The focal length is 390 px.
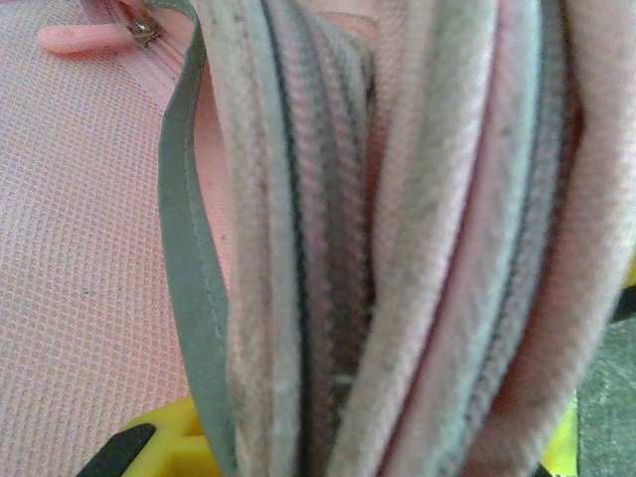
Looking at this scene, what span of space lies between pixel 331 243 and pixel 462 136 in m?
0.025

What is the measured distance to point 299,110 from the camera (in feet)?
0.203

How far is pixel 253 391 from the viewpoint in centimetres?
6.2

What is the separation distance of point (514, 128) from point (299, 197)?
0.107ft

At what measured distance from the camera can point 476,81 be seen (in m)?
0.054

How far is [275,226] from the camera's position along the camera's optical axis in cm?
6.0

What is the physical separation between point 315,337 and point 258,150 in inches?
1.21

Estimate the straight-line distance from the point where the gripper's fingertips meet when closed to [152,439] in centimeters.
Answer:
4.2

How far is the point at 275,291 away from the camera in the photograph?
2.39 inches

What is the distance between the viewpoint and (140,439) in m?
0.060

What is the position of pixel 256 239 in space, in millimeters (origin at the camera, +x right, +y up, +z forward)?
(-8, 0, 61)

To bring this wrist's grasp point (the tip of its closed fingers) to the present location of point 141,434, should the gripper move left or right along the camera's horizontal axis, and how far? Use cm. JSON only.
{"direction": "left", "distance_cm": 2.8}

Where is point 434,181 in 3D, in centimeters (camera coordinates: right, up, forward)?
(1.8, 0.9, 5.5)

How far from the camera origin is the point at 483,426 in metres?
0.061

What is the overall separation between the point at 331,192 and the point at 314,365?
28 mm

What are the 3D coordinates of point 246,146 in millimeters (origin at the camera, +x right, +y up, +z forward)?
(-10, 15, 60)

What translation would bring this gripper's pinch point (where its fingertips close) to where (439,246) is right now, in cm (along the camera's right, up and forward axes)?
(1.8, 3.4, -3.7)

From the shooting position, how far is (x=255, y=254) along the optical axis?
0.061 m

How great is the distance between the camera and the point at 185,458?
56mm

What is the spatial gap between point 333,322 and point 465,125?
3.5 centimetres
